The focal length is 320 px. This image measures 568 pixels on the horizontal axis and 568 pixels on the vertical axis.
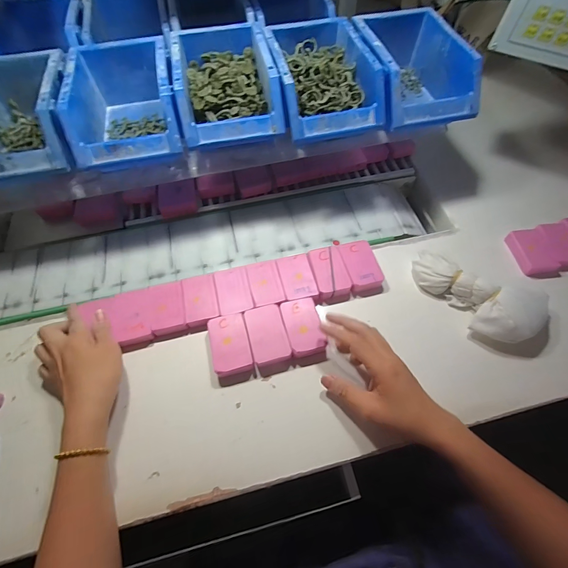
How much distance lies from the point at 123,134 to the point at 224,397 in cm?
38.2

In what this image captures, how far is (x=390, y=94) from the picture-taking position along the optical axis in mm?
391

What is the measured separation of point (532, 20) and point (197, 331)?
22.37 inches

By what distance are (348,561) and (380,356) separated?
257 millimetres

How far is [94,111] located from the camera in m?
0.422

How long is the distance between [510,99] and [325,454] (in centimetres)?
72.3

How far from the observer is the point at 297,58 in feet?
1.408

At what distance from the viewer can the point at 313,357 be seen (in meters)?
0.391

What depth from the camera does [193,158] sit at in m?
0.419

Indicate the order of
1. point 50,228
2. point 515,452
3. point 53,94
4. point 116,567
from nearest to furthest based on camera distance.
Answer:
1. point 116,567
2. point 53,94
3. point 50,228
4. point 515,452

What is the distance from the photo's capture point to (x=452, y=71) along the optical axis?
1.411 feet

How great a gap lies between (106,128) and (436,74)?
482mm

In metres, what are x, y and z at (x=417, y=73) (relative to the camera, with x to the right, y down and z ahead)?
(0.211, -0.332, 0.497)

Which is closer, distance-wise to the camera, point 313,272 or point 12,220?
point 313,272

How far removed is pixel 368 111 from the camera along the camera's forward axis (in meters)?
0.399

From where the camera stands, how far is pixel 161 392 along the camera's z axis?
376 millimetres

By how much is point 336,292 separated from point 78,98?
1.288ft

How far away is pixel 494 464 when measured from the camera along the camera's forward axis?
29.9cm

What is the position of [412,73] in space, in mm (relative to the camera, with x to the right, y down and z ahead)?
(201, -329, 495)

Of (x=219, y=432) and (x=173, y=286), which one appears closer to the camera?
(x=219, y=432)

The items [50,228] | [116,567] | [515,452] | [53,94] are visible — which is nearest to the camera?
[116,567]

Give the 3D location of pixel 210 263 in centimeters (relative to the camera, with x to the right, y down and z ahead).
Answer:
(-10.6, -2.9, 45.3)

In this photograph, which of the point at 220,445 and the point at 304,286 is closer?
the point at 220,445
